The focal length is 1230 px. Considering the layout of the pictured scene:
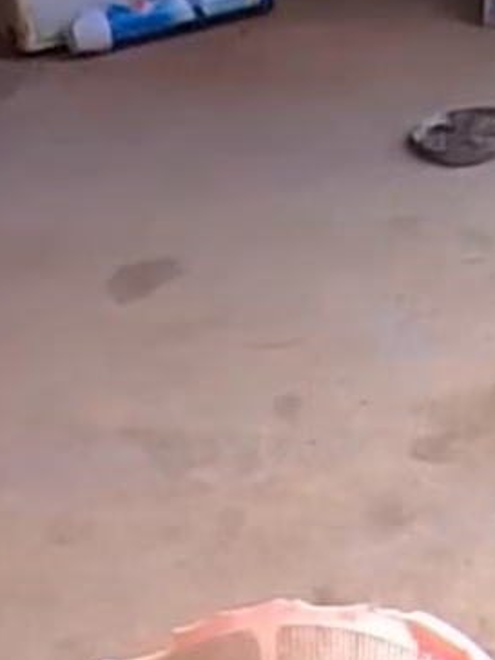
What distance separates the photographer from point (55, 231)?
1473 mm

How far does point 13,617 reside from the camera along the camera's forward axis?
0.963m

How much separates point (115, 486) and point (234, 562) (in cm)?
14.8

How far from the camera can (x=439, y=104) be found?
1660mm

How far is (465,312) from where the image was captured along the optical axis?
1.297 metres

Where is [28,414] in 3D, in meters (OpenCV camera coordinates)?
(-0.216, 0.084, 1.233)

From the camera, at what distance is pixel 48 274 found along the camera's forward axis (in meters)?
1.406

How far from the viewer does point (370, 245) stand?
4.609ft

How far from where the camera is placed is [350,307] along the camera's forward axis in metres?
1.308

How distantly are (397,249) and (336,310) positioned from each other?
0.137m

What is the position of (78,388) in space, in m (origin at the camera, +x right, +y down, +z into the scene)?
(-0.170, 0.061, 1.261)

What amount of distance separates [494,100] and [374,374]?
1.932 ft

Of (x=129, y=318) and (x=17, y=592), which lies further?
(x=129, y=318)

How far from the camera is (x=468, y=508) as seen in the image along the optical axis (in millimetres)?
1010

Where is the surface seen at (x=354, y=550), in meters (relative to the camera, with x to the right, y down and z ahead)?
(0.086, 0.178, 0.985)

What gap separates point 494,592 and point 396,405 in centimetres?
26.6

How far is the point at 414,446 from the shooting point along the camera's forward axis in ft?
3.566

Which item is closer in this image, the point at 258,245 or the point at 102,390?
the point at 102,390

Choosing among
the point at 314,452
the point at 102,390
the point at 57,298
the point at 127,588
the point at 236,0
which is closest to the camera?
the point at 127,588

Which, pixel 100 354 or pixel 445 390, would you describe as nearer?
pixel 445 390

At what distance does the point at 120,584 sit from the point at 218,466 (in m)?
0.164

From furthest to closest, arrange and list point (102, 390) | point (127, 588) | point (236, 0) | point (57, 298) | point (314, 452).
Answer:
point (236, 0)
point (57, 298)
point (102, 390)
point (314, 452)
point (127, 588)

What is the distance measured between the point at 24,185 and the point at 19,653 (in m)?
0.763
